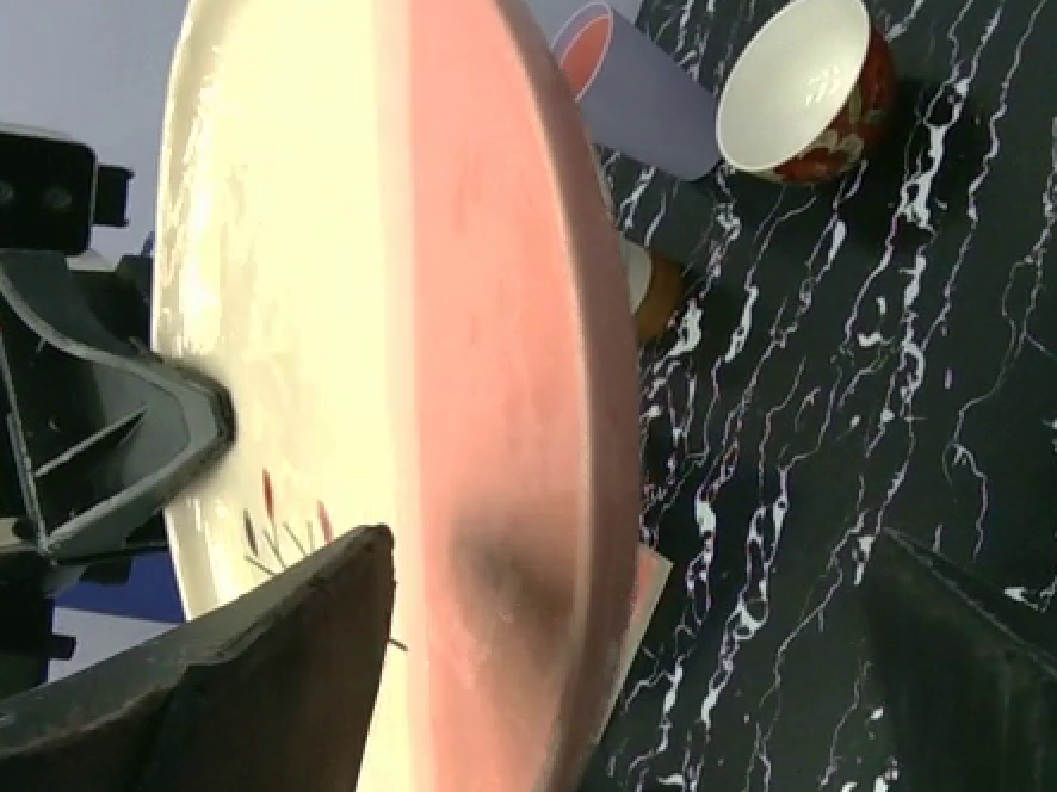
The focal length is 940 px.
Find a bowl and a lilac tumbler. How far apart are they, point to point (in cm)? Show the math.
Bowl: pixel (807, 96), depth ≈ 58.8 cm
Lilac tumbler: pixel (650, 113), depth ≈ 64.0 cm
Gap in the image plane ≈ 9.9 cm
Depth gap = 64.0 - 58.8 = 5.2 cm
Distance = √(gap in the image plane² + depth gap²) = √(9.9² + 5.2²) = 11.2 cm
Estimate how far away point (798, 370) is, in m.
0.564
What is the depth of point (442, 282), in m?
0.156
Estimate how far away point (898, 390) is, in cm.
50.1
